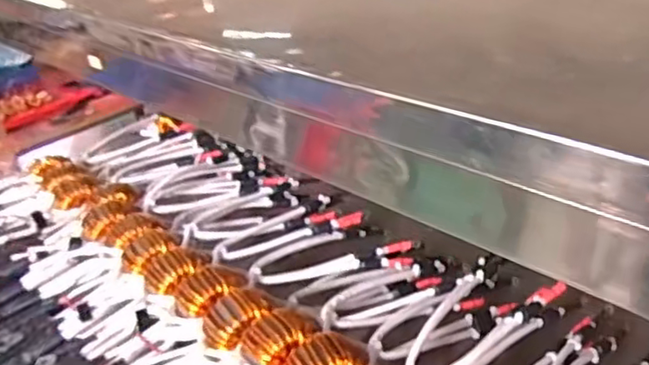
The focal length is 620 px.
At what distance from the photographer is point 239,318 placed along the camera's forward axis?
708mm

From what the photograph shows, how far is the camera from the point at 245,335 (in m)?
0.690

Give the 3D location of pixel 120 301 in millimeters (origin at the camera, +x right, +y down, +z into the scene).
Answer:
(-226, 137, 827)

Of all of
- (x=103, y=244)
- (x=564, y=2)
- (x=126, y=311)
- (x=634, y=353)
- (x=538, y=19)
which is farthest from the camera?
(x=103, y=244)

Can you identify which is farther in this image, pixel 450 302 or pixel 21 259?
pixel 21 259

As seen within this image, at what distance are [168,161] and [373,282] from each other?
529 millimetres

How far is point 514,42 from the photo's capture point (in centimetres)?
36.0

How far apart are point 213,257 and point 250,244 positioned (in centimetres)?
5.8

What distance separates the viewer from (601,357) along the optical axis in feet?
2.006

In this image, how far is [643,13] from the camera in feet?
1.312

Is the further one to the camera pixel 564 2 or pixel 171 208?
pixel 171 208

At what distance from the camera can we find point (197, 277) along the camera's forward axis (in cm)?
79.2

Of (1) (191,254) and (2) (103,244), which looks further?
(2) (103,244)

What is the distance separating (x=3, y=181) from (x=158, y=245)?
1.462 feet

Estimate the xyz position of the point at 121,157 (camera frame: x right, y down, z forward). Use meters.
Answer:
(-0.335, -0.047, 1.207)

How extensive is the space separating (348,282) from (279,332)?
0.142m

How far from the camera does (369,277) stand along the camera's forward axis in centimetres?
79.7

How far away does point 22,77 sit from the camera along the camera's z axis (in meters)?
2.504

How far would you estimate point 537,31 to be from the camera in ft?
1.241

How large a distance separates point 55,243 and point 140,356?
0.292 metres

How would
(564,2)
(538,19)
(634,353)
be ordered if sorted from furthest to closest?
(634,353) > (564,2) > (538,19)

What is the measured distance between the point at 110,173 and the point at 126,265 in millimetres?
309

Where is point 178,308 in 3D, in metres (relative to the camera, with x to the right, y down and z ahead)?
(-0.153, 0.141, 0.780)
